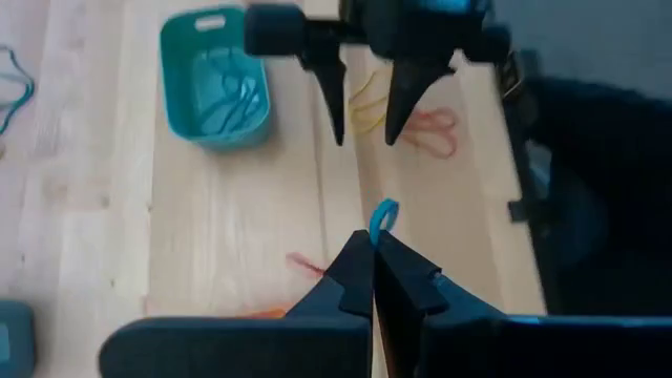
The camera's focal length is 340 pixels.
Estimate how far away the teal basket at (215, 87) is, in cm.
39.0
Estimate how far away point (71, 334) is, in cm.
34.2
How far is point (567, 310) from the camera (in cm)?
36.1
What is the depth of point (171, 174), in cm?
38.6
